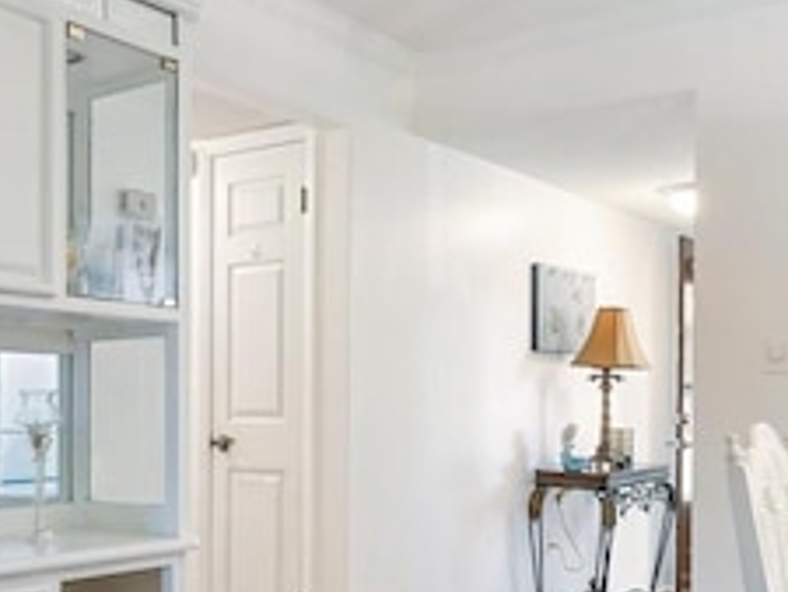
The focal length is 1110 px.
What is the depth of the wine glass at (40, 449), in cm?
264.1
